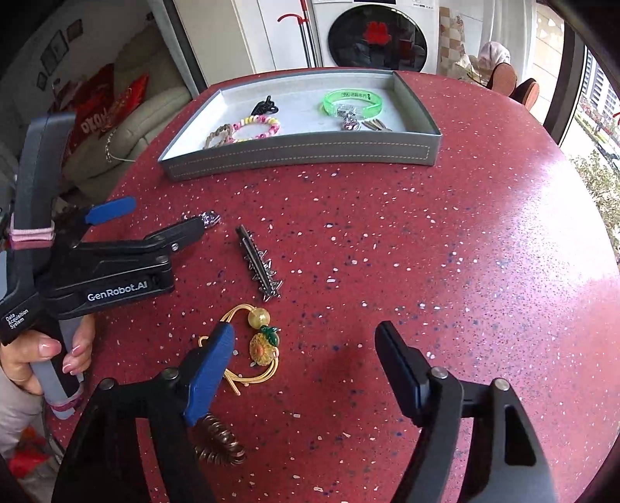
Depth-wise, which is further back, the spot at (363, 299) or the spot at (427, 178)?
Answer: the spot at (427, 178)
Is the spot at (336, 240) or the spot at (239, 453) the nearer one?
Answer: the spot at (239, 453)
Is the spot at (303, 440) or is the spot at (283, 235) the farther one from the camera?
Answer: the spot at (283, 235)
What distance is the spot at (312, 373) from the camera at (centimetres)?
Answer: 13.0 centimeters
Judging from the image, how far is the spot at (303, 440) from the spot at (239, 453) (centimetres)?
Answer: 3.8 centimeters
